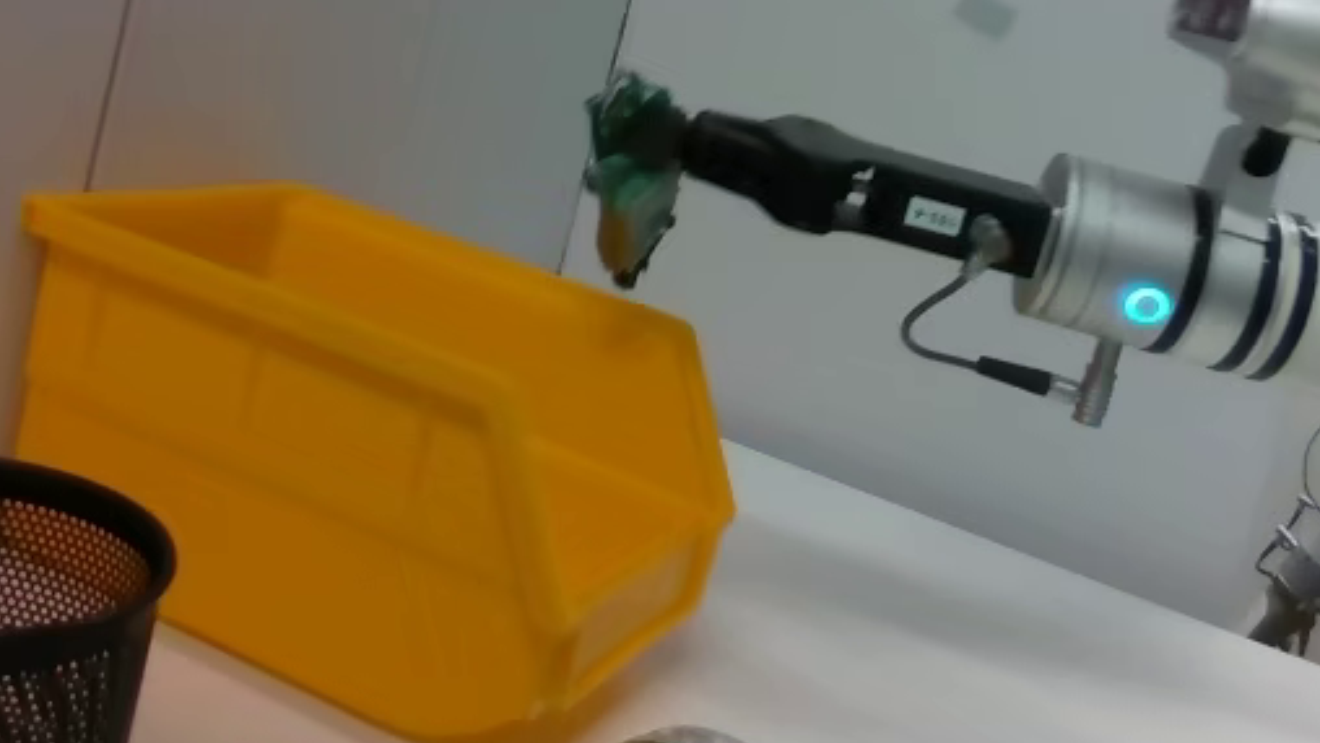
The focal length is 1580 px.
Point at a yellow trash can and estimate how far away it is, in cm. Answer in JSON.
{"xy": [367, 424], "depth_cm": 46.6}
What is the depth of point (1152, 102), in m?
0.818
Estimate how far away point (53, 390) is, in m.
0.512
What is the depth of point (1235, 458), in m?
0.814
